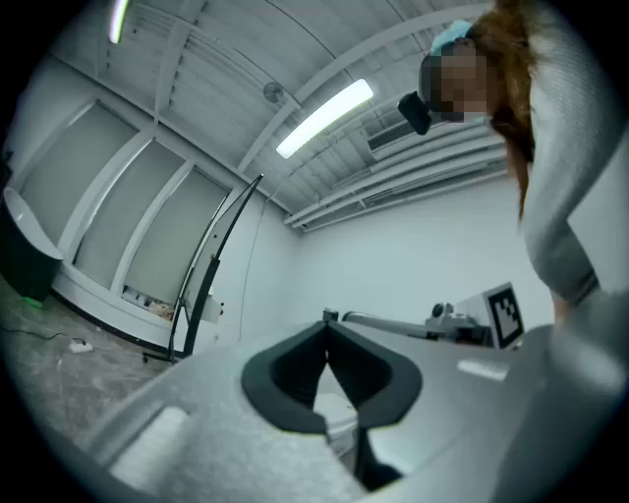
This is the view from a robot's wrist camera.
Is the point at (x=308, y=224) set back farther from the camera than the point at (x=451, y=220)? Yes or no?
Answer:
Yes
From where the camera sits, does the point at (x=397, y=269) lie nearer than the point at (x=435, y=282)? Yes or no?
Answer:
No
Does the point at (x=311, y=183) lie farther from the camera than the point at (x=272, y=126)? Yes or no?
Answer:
Yes
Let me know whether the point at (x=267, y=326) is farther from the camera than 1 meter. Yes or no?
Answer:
Yes
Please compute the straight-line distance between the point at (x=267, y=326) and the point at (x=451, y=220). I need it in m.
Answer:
2.73
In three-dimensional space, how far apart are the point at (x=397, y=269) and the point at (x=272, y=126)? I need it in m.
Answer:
2.03
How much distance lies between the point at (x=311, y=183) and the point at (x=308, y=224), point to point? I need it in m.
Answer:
0.90
